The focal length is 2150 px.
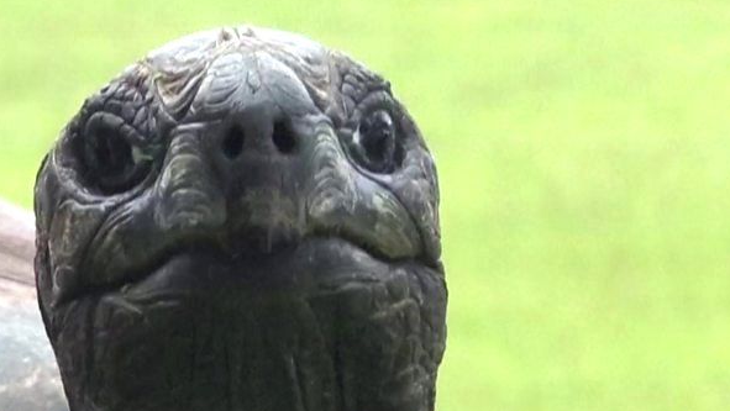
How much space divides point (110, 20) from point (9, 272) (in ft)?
30.2

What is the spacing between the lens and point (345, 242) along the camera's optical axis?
1253mm

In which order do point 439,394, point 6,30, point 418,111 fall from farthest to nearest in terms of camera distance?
1. point 6,30
2. point 418,111
3. point 439,394

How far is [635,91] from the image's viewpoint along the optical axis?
30.8 ft

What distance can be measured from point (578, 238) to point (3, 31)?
4985 mm

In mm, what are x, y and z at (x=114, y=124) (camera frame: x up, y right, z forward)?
(49, -151, 1291)

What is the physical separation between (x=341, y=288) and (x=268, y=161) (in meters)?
0.09

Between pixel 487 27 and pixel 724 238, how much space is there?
4.35 m

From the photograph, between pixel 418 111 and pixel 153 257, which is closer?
pixel 153 257

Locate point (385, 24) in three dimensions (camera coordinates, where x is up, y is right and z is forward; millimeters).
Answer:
(929, 107, 11044)

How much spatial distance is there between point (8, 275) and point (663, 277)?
15.1ft

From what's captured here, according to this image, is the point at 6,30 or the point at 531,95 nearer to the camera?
the point at 531,95

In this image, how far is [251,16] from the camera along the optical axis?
10.6m

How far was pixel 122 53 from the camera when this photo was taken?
974 centimetres

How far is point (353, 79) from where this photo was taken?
1.31m

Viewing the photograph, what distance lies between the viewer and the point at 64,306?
4.39 feet

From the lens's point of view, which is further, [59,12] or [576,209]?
[59,12]

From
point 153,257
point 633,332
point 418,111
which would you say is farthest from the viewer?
point 418,111

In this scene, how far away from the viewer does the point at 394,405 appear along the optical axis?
133 cm

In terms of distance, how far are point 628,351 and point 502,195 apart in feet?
6.05

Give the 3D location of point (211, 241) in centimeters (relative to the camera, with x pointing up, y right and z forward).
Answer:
(-2, -9, 122)

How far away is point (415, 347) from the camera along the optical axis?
1.32 metres

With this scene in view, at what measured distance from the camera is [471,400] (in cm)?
497
